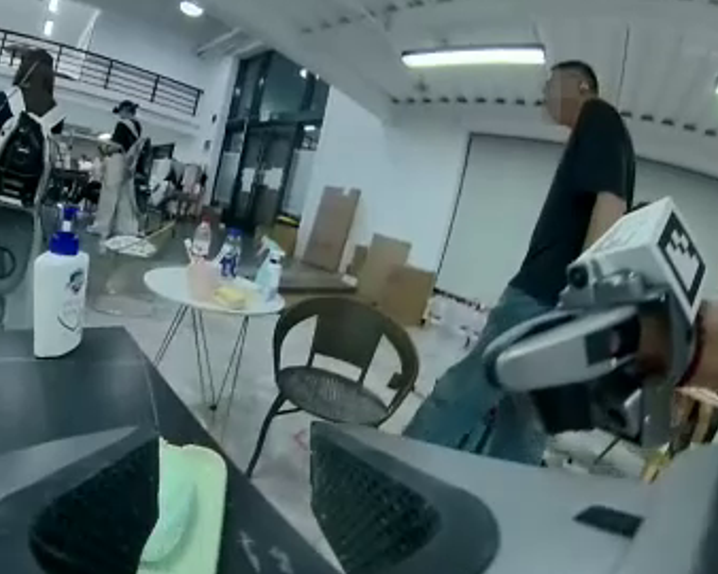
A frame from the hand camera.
Give the depth of point (268, 404) relative to the camera. Report lengths in m. Tell me briefly.
Depth: 1.59 metres.
how far away is the soap located at (183, 517) from the camera in this shot
Report lengths in m. Tell me briefly.
It's about 0.15 metres away.
Can you tell me whether point (62, 232) or point (336, 285) is closer to the camera? Tell me briefly.
Point (62, 232) is in front.
Point (347, 128) vs point (134, 292): is the first one nearer the camera?
No
Work out how far point (202, 154) is from the camera's viewpoint. Report lengths in m. Tell me briefly.
I'd say 4.44 metres.
How far is the soap located at (183, 517) away from point (336, 285), in m? Tell me briefly.
Around 3.65 metres, point to point.
How far does the camera sit from point (202, 30), in m? Tell me briefly.
Estimated at 3.67 metres.
